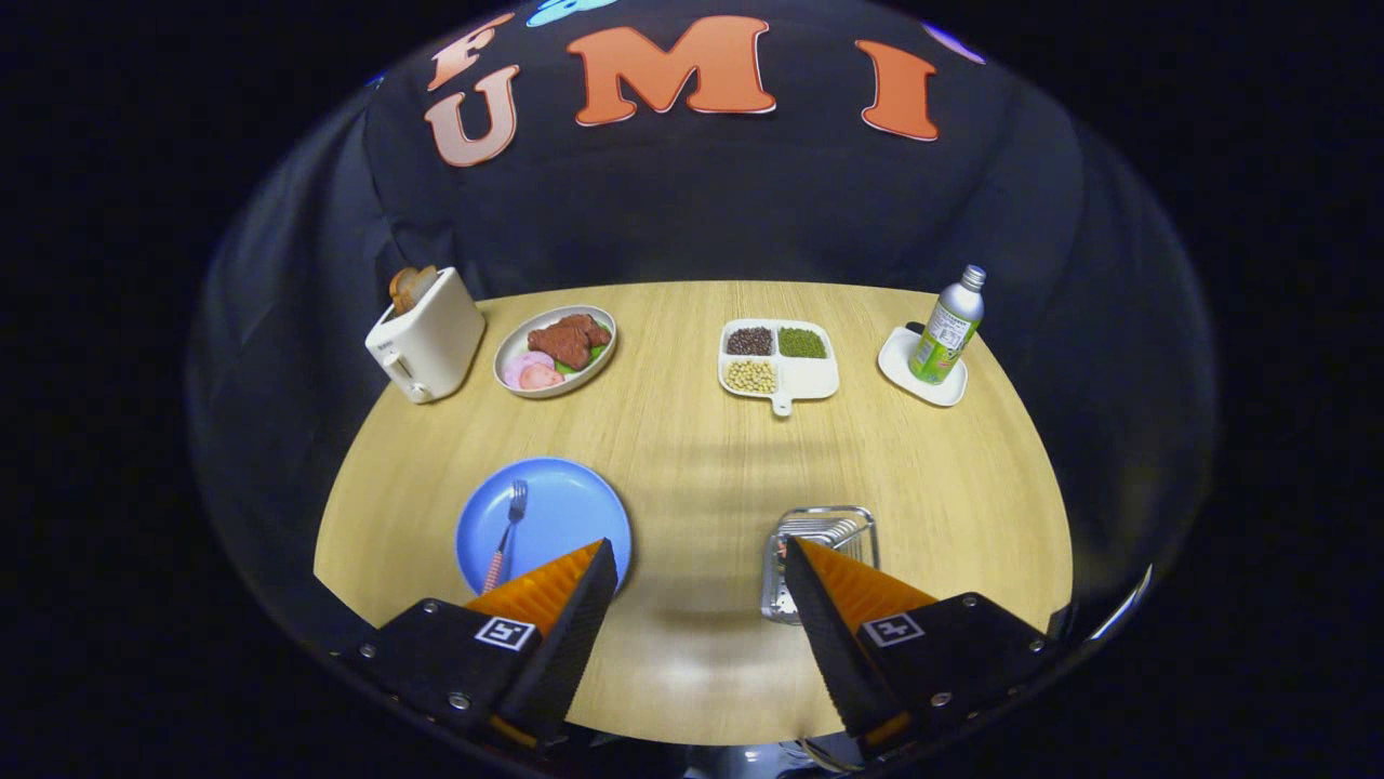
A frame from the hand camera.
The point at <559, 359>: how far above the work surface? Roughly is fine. Approx. 2 cm.
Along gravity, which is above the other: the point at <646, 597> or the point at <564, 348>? The point at <564, 348>.
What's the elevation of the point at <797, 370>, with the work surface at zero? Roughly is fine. Approx. 2 cm.
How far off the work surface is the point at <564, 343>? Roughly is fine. Approx. 3 cm.
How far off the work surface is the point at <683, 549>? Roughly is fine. Approx. 0 cm.
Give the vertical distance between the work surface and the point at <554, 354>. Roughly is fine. Approx. 2 cm.
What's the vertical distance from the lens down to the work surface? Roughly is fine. Approx. 33 cm.
